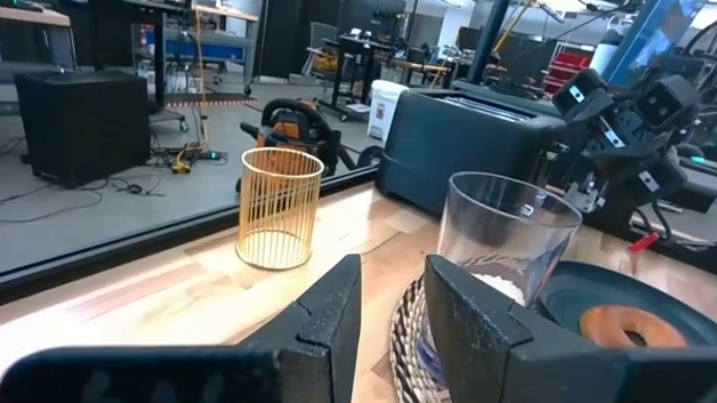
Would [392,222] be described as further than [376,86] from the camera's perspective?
No

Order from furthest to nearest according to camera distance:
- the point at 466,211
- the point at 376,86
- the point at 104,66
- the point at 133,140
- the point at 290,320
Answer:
1. the point at 376,86
2. the point at 104,66
3. the point at 133,140
4. the point at 466,211
5. the point at 290,320

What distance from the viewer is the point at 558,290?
393 mm

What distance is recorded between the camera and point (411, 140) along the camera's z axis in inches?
21.33

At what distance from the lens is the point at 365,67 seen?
490.1cm

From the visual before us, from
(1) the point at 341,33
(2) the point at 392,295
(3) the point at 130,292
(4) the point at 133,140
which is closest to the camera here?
(3) the point at 130,292

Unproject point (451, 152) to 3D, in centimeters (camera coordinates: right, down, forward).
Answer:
(12.8, -6.7, 50.6)

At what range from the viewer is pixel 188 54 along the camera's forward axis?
353.8 cm

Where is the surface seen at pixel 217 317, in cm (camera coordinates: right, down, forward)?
(-11.5, 9.5, 30.1)

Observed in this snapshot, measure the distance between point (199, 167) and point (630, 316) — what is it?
104.79 inches

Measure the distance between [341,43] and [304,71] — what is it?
80.2 centimetres

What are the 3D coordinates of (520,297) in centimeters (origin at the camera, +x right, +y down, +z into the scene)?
(10.3, 6.1, 23.3)

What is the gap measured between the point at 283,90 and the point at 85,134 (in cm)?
347.4

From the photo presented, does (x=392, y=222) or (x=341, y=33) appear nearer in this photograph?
(x=392, y=222)

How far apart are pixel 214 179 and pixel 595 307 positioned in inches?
95.19

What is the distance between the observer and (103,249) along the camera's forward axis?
0.323 meters

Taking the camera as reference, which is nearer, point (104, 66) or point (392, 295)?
point (392, 295)

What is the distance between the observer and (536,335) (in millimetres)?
60

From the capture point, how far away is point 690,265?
1.884 feet

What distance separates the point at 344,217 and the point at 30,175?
2.415m

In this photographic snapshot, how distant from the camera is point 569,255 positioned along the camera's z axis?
0.527 metres

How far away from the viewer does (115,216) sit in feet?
6.100

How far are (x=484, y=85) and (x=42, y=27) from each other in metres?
2.452
